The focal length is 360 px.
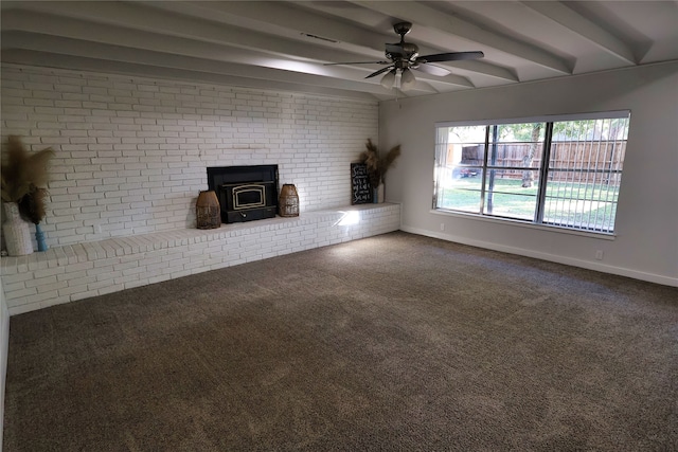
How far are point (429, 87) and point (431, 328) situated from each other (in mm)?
3987

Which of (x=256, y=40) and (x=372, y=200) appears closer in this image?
(x=256, y=40)

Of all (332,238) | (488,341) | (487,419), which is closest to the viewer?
(487,419)

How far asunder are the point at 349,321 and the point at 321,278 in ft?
3.79

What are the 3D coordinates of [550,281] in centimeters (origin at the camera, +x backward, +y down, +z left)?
(-429, 65, -249)

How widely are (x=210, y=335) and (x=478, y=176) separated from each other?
461 cm

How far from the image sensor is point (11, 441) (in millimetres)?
1990

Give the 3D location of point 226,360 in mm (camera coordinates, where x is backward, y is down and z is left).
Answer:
(-2748, 1017, 853)

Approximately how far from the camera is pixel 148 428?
2092 mm

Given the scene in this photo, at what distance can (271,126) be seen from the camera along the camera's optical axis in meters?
5.60

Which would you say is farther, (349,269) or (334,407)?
(349,269)

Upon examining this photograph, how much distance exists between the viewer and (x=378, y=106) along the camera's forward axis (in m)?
6.90

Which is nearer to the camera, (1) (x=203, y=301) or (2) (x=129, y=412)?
(2) (x=129, y=412)

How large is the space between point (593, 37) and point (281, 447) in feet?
13.1

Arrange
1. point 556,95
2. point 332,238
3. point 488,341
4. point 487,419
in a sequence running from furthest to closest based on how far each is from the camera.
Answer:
point 332,238
point 556,95
point 488,341
point 487,419

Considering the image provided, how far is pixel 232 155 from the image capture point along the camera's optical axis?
5.27 metres

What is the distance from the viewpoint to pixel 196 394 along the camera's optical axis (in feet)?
7.80

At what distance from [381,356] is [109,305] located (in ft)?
9.36

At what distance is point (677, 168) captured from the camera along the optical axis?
393 centimetres

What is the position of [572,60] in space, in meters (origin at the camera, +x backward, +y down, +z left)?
(-4.27, -1.94, -2.74)

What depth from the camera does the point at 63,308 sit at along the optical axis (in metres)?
3.66

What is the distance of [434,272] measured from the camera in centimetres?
460

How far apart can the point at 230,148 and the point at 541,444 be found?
4800 millimetres
